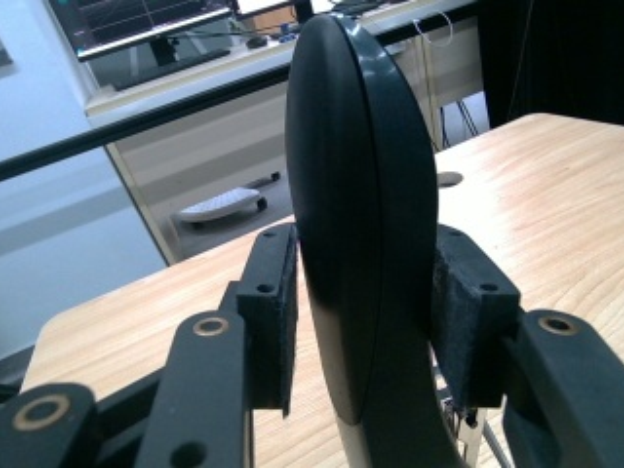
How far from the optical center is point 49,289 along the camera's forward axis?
1.413 metres

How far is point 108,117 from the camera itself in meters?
1.291

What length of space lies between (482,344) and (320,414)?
265mm

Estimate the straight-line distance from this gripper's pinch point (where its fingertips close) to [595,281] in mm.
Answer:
331

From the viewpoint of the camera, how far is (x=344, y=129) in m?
0.077

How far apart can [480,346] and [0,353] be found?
1.790 metres

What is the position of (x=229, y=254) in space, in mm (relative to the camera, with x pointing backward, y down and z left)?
(-555, 27, 108)

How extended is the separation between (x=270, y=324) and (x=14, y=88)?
1445 millimetres

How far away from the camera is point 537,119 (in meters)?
0.676

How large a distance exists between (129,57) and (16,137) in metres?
0.893

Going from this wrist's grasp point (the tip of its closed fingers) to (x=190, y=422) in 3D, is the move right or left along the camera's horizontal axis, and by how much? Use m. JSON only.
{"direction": "left", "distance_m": 0.025}

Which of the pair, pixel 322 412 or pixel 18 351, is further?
pixel 18 351

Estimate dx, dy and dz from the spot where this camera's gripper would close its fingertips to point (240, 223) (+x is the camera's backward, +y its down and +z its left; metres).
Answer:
(-1.937, -0.059, 0.354)

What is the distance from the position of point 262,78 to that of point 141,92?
424mm

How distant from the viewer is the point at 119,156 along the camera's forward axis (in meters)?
1.390

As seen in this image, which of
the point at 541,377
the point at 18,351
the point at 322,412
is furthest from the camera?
the point at 18,351

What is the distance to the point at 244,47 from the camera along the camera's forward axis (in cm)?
166.2

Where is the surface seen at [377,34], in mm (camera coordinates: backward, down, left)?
(-1249, -593, -194)

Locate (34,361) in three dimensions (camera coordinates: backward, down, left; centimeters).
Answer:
(-46.5, 14.1, 30.6)

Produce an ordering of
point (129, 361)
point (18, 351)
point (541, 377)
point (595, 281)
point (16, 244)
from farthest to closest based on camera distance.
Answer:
point (18, 351) > point (16, 244) > point (129, 361) > point (595, 281) > point (541, 377)

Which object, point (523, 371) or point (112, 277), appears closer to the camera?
point (523, 371)

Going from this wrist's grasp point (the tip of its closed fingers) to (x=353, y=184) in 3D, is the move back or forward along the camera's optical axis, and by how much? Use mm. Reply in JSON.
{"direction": "back", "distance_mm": 35}

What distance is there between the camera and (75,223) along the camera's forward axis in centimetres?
136.0

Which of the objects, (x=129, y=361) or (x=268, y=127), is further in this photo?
(x=268, y=127)

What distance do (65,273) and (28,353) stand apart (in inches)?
13.07

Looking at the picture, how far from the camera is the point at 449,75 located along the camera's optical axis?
1.696 metres

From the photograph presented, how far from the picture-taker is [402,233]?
0.263 feet
